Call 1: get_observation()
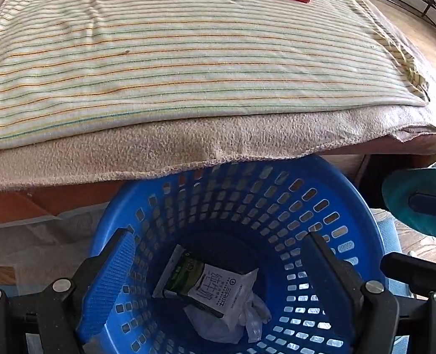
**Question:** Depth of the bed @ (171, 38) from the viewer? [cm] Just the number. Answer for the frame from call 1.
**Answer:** 17.9

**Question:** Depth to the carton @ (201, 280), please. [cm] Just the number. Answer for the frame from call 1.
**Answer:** 35.5

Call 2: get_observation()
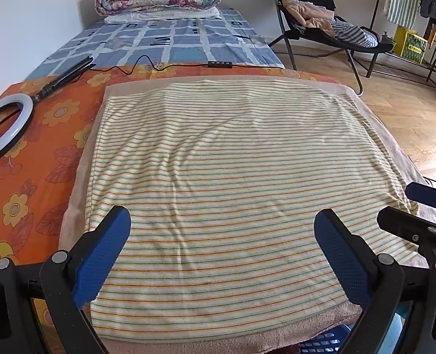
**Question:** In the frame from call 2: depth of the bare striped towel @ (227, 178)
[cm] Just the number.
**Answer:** 32.9

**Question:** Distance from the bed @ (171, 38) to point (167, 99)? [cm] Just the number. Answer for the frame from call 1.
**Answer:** 6.7

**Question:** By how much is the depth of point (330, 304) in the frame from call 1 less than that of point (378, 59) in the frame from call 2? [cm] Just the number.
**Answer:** 156.9

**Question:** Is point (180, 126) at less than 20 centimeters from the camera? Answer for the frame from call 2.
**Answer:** no

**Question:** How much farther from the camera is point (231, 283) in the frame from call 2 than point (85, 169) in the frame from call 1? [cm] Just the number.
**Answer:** 10.7

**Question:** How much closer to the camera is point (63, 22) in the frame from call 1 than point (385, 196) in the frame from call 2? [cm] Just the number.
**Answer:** 15.0

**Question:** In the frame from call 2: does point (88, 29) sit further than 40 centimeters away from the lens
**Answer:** yes

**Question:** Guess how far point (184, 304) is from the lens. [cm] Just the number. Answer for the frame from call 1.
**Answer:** 34.3

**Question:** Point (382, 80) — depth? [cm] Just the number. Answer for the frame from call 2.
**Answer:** 144.8

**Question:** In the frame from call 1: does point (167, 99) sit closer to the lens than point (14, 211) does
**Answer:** yes

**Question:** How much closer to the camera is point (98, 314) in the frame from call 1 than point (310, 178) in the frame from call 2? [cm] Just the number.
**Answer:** 27.1

